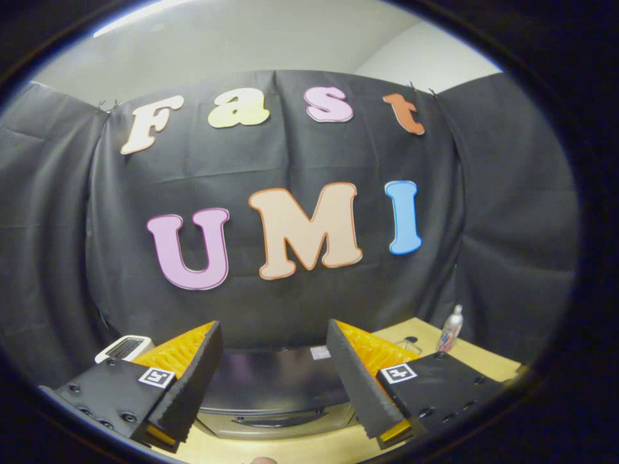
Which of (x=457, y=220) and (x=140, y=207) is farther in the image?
(x=457, y=220)

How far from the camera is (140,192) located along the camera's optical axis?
0.549 metres

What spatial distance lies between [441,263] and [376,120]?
757mm

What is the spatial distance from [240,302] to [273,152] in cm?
57.5

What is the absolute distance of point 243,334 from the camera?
24.91 inches

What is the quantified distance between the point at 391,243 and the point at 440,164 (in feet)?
1.750

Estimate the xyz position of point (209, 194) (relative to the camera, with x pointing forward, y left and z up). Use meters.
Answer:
(0.600, 0.307, 0.137)

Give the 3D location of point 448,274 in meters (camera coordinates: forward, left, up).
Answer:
(0.842, -0.682, -0.218)

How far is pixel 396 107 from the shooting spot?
75.9cm

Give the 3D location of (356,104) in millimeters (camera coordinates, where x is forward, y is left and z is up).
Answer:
(710, -221, 601)

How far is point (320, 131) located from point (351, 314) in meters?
0.766

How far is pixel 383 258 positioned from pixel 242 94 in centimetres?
88.3

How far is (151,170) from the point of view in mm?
556

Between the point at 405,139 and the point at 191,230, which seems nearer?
the point at 191,230

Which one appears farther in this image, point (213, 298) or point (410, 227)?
point (410, 227)

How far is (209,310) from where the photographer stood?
1.986 feet

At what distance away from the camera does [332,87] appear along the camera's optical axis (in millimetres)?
689

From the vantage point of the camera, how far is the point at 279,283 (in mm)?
651

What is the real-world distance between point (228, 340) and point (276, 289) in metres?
0.294

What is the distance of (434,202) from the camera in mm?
793

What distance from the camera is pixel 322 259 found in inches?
26.60
